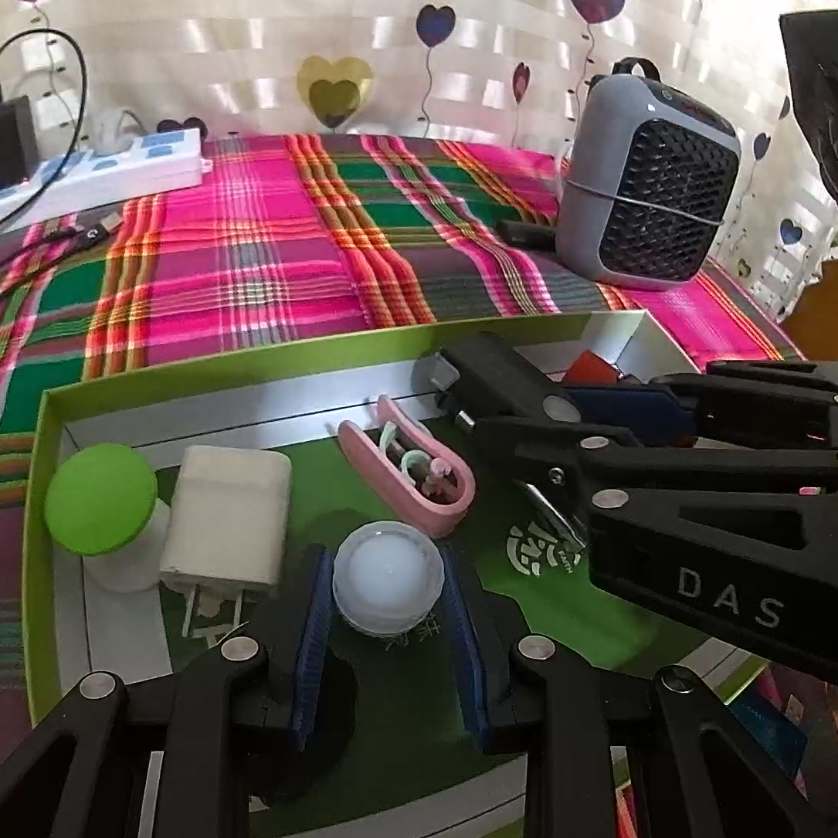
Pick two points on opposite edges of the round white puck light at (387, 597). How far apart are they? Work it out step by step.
Actual span ~ 3.1 cm
Edge pixels: (385, 639), (392, 521)
Span in the image = sqrt((392 - 385)**2 + (639 - 521)**2) = 118 px
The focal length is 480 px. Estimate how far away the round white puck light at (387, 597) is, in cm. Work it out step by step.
Depth = focal length * actual span / span in the image = 480 * 3.1 / 118 = 12.6 cm
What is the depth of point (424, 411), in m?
0.174
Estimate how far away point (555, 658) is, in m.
0.072
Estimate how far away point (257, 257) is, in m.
0.227
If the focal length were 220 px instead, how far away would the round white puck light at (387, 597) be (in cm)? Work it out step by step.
Depth = focal length * actual span / span in the image = 220 * 3.1 / 118 = 5.8 cm
